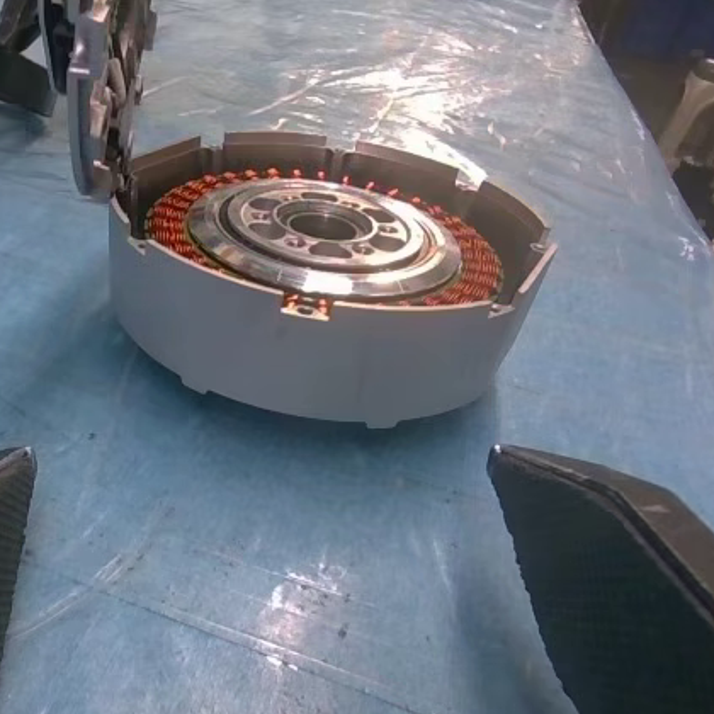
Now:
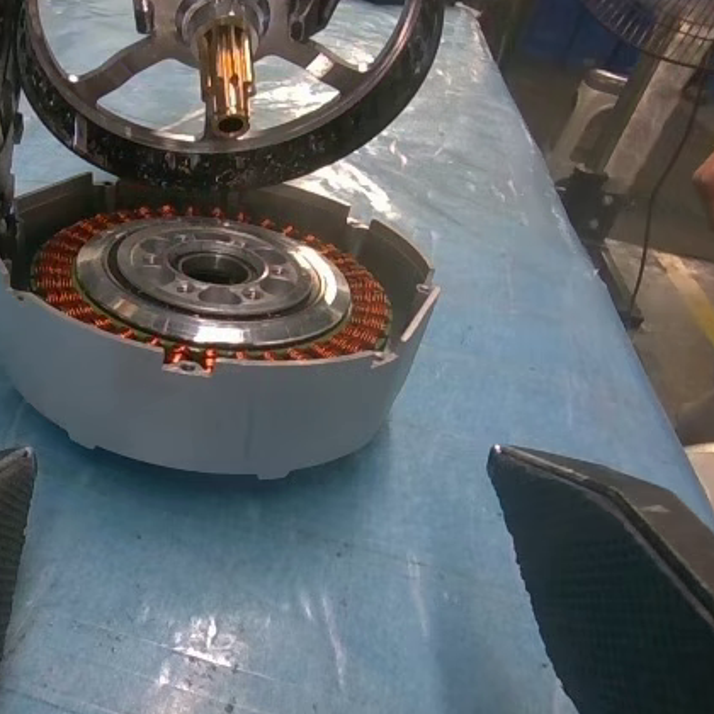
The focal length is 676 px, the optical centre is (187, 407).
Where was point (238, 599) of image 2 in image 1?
[348, 536]
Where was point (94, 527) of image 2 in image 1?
[205, 465]
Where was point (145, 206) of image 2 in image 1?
[251, 169]
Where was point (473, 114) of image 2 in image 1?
[575, 96]
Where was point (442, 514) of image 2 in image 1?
hidden
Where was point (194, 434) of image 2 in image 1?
[307, 374]
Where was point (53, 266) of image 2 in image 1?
[166, 220]
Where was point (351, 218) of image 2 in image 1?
[459, 181]
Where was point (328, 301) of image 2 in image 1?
[439, 259]
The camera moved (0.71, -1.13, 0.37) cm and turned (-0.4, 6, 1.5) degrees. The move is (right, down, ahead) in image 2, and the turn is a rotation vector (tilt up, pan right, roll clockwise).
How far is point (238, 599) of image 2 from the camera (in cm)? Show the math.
Same point in image 1: (348, 536)
Lens distortion: small
Without the rotation = (348, 536) rotated by (0.4, -6, -1.5) degrees = (278, 525)
Disparity in y = 525 − 599 = -74 px
Pixels from centre = 525 − 407 = 118 px
Depth = (focal length × move down − pixels from centre × move ahead) / disparity = (676 × (-1.13) − 118 × 0.37) / (-74) = (-763.88 − 43.66) / (-74) = -807.54 / (-74) = 10.9 cm
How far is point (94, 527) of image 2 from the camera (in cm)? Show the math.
Same point in image 1: (205, 465)
Lens distortion: small
Without the rotation = (205, 465) rotated by (0.4, -6, -1.5) degrees = (136, 461)
Disparity in y = 461 − 527 = -66 px
Pixels from centre = 461 − 407 = 54 px
Depth = (focal length × move down − pixels from centre × move ahead) / disparity = (676 × (-1.13) − 54 × 0.37) / (-66) = (-763.88 − 19.98) / (-66) = -783.86 / (-66) = 11.9 cm
